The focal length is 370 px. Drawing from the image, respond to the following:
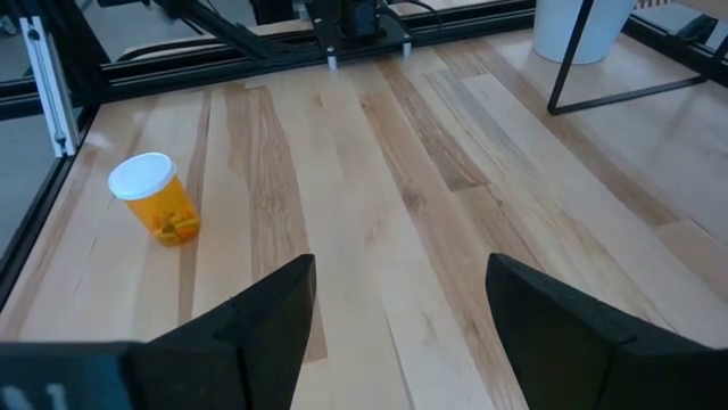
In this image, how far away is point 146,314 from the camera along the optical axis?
264 mm

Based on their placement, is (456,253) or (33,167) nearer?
(456,253)

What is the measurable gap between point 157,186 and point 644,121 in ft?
1.526

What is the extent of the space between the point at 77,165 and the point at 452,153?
1.295ft

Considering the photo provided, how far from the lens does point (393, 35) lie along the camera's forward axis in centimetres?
50.7

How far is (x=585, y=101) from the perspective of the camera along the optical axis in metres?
0.410

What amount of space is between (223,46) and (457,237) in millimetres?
437

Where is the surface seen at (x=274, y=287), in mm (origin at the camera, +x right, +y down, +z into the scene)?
(-21, 17, 80)

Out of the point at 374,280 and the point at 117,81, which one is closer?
the point at 374,280

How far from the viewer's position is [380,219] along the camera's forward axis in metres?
0.313

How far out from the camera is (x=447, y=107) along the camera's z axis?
42.1 centimetres

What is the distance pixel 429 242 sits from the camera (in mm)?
294

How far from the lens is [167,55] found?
0.512 meters

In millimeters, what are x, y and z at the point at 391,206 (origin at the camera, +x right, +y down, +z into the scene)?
(19, 0, 323)

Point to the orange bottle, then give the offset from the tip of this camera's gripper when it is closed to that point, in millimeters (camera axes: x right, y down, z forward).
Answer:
[157,203], offset (-170, -21, 166)

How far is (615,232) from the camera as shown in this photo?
11.39 inches

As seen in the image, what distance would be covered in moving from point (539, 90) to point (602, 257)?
241 millimetres
